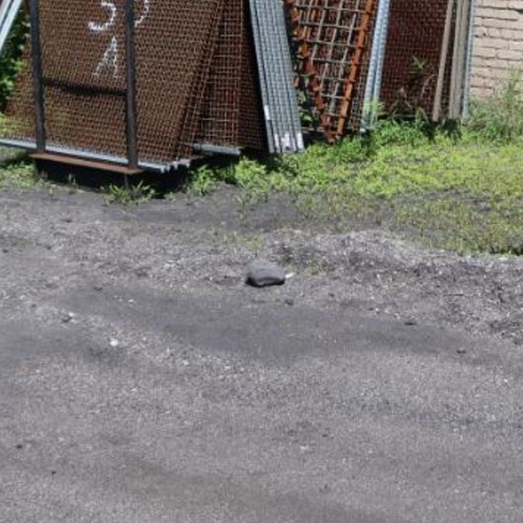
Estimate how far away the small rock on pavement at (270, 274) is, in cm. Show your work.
Edges: (245, 275), (290, 275)
Physical size ≈ 24.1 cm
Size in the image = 290 − 245 = 45 px
Focal length ≈ 1170 px
Depth = focal length × physical size / size in the image = 1170 × 24.1 / 45 = 626.6 cm
